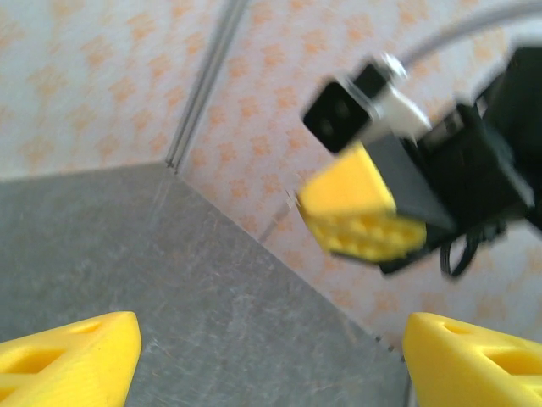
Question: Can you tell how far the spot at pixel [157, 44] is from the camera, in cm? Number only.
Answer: 65.1

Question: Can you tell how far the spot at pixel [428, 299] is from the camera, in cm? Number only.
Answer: 66.6

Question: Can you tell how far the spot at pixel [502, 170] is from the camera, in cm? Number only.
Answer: 15.1

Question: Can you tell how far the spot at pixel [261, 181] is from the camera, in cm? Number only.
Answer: 80.0

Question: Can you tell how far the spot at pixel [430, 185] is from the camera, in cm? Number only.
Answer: 17.1

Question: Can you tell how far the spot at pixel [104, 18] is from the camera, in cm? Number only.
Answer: 53.9

